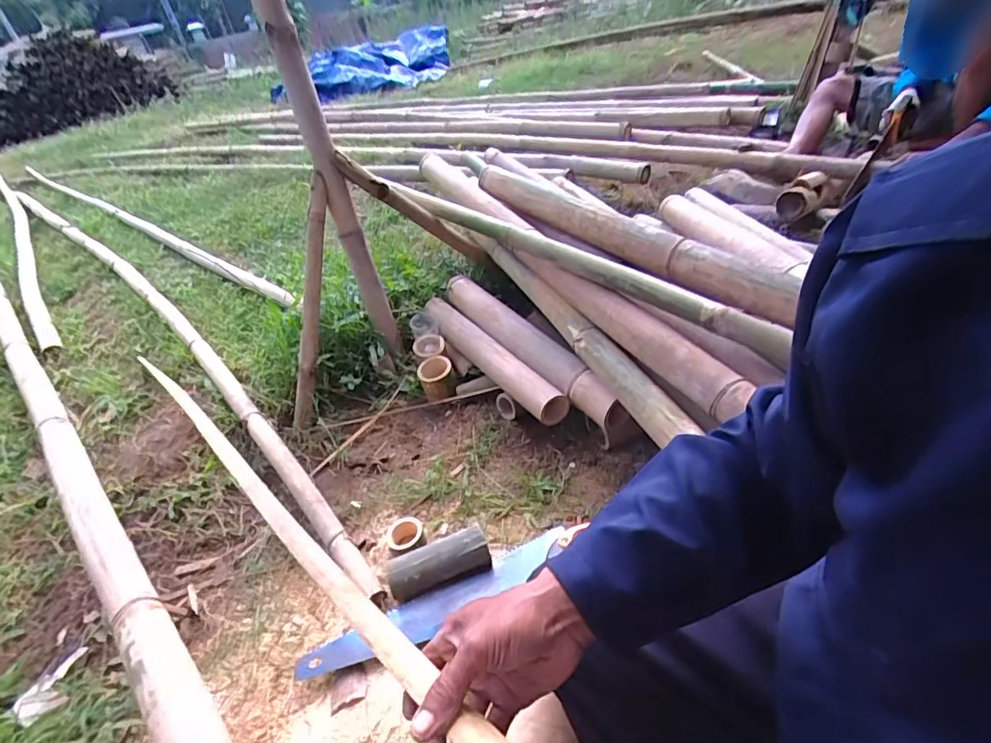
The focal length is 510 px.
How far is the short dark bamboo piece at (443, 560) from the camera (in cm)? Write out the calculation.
Endpoints: (386, 585), (487, 543)
Physical size ≈ 18.0 cm
Size in pixels = sqrt((487 - 386)^2 + (585 - 543)^2) = 109 px
Distance = focal length * physical size / size in pixels = 510 * 18.0 / 109 = 84.2 cm
